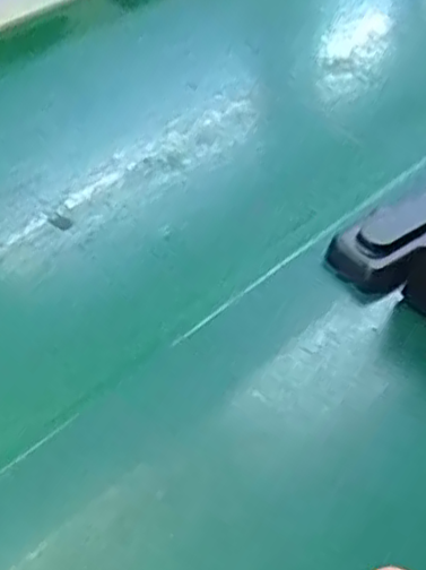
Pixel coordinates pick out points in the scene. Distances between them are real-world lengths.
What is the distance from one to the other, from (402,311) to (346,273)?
4.5 cm

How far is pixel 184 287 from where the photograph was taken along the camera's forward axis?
1.729ft

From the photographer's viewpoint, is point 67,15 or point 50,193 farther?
point 67,15

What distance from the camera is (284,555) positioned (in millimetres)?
374

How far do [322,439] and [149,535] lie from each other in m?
0.121

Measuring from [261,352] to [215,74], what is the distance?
1.141 feet

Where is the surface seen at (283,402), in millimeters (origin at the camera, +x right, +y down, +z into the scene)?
(42, 71, 446)

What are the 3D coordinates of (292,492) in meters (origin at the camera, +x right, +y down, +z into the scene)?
(0.044, 0.114, 0.403)

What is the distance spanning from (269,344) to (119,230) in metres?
0.153

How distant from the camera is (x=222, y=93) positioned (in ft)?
2.299

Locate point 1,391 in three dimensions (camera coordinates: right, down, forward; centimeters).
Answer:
(-28.8, 14.4, 98.0)

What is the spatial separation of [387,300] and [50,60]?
52.3cm

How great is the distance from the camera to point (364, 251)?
51.4 centimetres

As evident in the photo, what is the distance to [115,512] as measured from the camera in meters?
0.377

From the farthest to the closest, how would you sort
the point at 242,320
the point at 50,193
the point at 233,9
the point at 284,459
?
the point at 233,9, the point at 50,193, the point at 242,320, the point at 284,459

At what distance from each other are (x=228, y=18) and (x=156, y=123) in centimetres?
39.1

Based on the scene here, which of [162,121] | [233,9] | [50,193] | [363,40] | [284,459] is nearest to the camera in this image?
[284,459]

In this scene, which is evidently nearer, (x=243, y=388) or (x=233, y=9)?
(x=243, y=388)

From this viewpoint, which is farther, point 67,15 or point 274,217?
point 67,15

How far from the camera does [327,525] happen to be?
390mm

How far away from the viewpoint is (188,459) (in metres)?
0.410

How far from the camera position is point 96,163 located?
61.1 centimetres

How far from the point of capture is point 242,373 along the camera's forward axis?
0.459 meters
